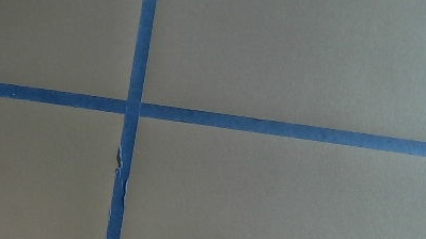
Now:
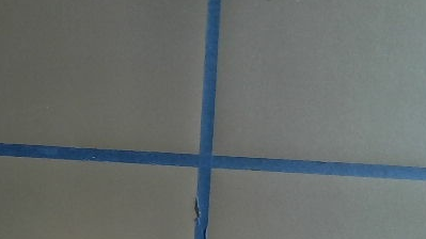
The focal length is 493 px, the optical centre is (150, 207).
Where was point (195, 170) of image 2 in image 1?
[122, 117]
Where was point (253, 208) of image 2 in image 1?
[179, 163]
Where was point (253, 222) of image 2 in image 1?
[177, 177]
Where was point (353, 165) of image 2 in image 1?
[290, 126]
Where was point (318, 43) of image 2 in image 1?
out of view
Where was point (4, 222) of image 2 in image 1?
out of view
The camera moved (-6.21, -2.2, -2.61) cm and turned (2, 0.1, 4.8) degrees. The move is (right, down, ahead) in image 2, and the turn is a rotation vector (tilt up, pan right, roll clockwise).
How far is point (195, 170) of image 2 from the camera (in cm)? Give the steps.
Same point in image 1: (122, 117)
Lens distortion: small
Without the rotation = (122, 117) rotated by (-2, -0.1, -4.8) degrees = (115, 137)
Parallax in x = 115 - 195 = -80 px
Pixels from centre = 115 - 150 = -35 px
Depth = (focal length * move right - pixels from centre * move ahead) / parallax = (493 * (-6.21) - (-35) * (-2.61)) / (-80) = (-3061.53 - 91.35) / (-80) = -3152.88 / (-80) = 39.4 cm
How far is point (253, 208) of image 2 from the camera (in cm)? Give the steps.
Same point in image 1: (179, 163)
Lens distortion: small
Without the rotation = (179, 163) rotated by (-2, -0.1, -4.8) degrees = (175, 178)
Parallax in x = 175 - 253 = -78 px
Pixels from centre = 175 - 150 = 25 px
Depth = (focal length * move right - pixels from centre * move ahead) / parallax = (493 * (-6.21) - 25 * (-2.61)) / (-78) = (-3061.53 - (-65.25)) / (-78) = -2996.28 / (-78) = 38.4 cm
